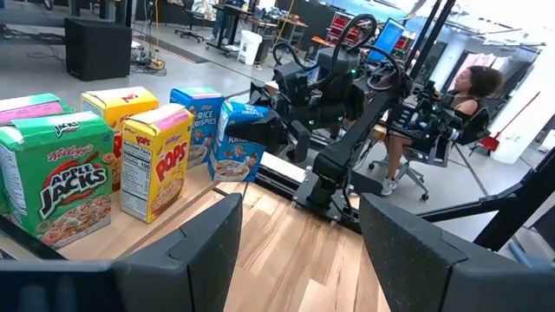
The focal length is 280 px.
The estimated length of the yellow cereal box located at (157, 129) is 13.4 centimeters.
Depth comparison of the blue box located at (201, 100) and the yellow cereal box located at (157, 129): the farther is the blue box.
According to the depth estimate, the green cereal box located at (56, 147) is 23.1 centimeters from the camera.
